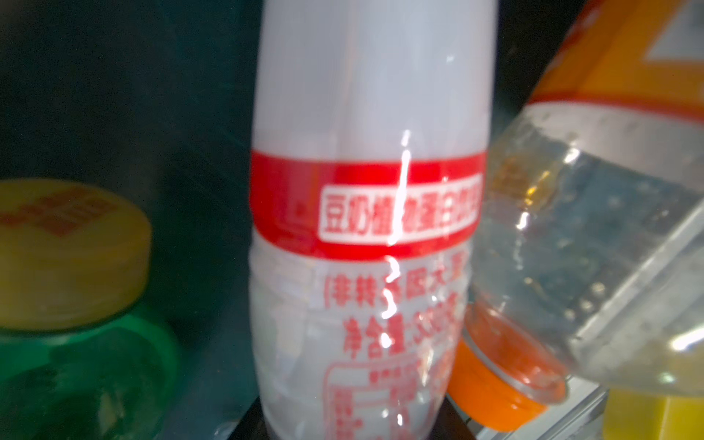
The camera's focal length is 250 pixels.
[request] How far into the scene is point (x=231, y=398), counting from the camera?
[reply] 0.131 metres
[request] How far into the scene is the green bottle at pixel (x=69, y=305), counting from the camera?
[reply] 0.049 metres
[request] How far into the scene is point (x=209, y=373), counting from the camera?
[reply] 0.121 metres
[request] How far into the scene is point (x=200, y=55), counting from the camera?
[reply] 0.066 metres
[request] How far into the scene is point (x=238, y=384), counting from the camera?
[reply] 0.126 metres
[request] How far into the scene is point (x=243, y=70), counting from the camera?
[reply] 0.067 metres
